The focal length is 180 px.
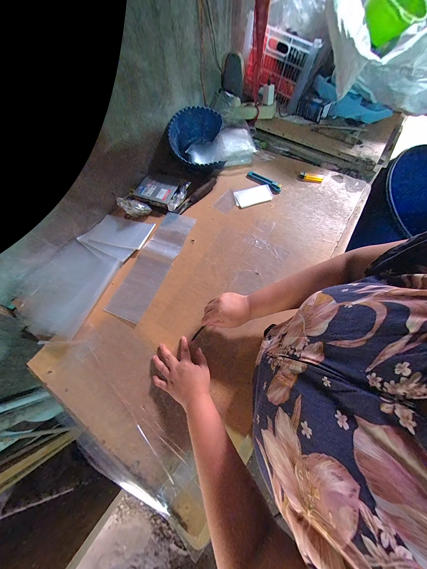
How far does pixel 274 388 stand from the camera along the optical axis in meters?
0.222

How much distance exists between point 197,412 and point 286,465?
0.633ft

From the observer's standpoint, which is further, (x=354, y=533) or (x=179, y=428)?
(x=179, y=428)

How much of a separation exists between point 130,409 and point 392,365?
0.458 metres

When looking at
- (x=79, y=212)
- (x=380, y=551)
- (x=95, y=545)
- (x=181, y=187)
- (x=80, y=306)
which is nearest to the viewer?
(x=380, y=551)

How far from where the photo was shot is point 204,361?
414 mm

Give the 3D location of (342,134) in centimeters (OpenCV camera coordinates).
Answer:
(48.7, -56.4, 68.8)

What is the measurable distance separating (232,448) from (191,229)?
541 millimetres

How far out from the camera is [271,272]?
516mm

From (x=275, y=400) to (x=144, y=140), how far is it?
0.770 meters

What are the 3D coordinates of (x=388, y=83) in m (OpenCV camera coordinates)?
(0.633, -0.728, 0.660)

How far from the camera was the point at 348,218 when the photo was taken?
578mm

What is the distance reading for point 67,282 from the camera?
52.1cm

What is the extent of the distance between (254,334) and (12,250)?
0.661m

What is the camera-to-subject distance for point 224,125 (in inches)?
30.23

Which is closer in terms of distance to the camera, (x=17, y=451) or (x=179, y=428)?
(x=179, y=428)

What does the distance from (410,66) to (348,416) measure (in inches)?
44.56

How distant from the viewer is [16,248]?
48.2cm

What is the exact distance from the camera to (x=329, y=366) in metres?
0.186

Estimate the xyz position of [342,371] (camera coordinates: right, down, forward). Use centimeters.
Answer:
(12.5, 8.4, 17.7)

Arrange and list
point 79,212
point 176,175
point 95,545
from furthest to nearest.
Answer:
point 95,545 → point 176,175 → point 79,212

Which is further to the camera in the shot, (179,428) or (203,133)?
(203,133)

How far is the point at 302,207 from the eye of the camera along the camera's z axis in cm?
60.6
